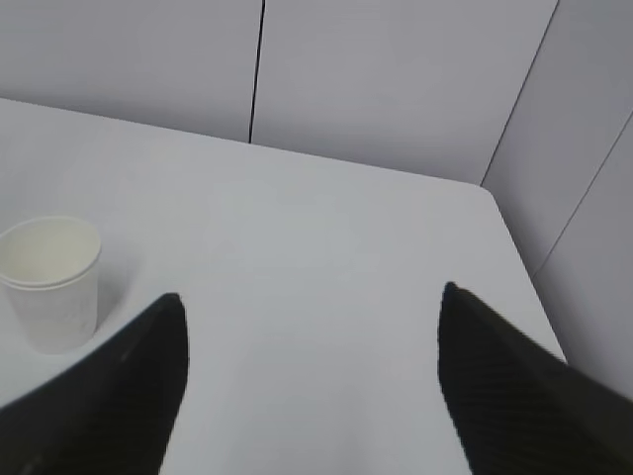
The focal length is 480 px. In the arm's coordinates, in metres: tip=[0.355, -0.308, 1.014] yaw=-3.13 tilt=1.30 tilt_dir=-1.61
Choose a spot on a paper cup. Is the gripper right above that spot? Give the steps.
Paper cup: pixel (49, 254)
Spot straight below the gripper: below the picture
Gap right in the picture: about -0.172 m
Gap up in the picture: about 0.210 m
Picture right, in the arm's axes = (cos(yaw), sin(yaw)) = (cos(-3.13), sin(-3.13)) = (-1.000, -0.012)
Picture up, in the arm's axes = (-sin(yaw), cos(yaw)) = (0.012, -1.000)
Move = gap right * picture right + gap up * picture up = -0.172 * (-1.000, -0.012) + 0.210 * (0.012, -1.000) = (0.175, -0.208) m
Target = tip + move = (0.355, -0.308) + (0.175, -0.208) = (0.530, -0.516) m
Length of the move = sqrt(0.175^2 + (-0.208)^2) = 0.272 m
Lined up (within 0.02 m)? 0.272 >= 0.02, so no
